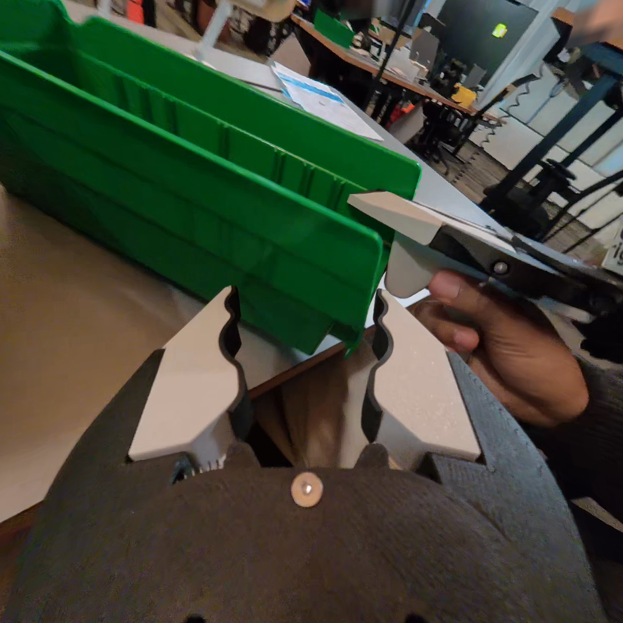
What's the camera's distance to pixel column 400, row 118 (meters)?
3.008 m
Say the depth of pixel column 204, row 286. (Unit: meters)
0.172 m
Pixel column 204, row 286 to pixel column 221, row 481, how far (meters)?
0.141 m
Which one is closer up, pixel column 19, row 357 or pixel column 221, row 481?
pixel column 221, row 481
I want to know how far pixel column 199, row 6 is from the camera. (Unit: meters)
3.162 m
